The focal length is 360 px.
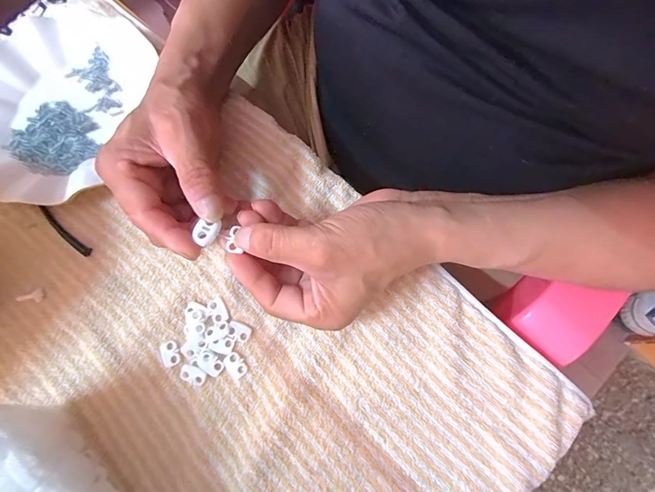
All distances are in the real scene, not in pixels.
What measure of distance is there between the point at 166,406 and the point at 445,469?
0.200 metres

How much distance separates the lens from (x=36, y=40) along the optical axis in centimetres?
33.8

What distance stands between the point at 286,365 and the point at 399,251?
12.3 cm

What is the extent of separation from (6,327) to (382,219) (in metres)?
0.298

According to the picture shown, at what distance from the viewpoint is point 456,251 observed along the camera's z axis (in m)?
0.218

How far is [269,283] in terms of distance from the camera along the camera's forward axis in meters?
0.232

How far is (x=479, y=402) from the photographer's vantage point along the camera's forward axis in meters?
0.255

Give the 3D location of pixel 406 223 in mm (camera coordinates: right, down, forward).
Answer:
(46, -13, 211)

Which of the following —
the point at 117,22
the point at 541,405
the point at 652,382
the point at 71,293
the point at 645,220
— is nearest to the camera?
the point at 645,220

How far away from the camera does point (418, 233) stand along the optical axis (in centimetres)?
21.1

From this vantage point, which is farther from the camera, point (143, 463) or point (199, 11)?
point (199, 11)

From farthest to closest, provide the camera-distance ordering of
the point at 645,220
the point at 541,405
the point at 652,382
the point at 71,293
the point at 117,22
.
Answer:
1. the point at 652,382
2. the point at 117,22
3. the point at 71,293
4. the point at 541,405
5. the point at 645,220

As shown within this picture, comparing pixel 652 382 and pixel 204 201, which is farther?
pixel 652 382

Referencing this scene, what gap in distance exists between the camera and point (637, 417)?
69.7cm

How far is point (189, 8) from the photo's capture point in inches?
11.14

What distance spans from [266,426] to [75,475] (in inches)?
4.45

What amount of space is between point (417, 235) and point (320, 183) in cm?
11.3

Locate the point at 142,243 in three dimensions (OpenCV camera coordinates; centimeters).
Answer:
(-15.0, -0.2, 29.2)

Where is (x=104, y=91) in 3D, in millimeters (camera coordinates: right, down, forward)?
(-203, -140, 328)

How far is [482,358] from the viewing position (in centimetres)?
26.2

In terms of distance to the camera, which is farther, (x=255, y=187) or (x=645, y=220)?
(x=255, y=187)

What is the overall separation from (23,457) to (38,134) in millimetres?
258

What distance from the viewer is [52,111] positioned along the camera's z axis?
0.319m
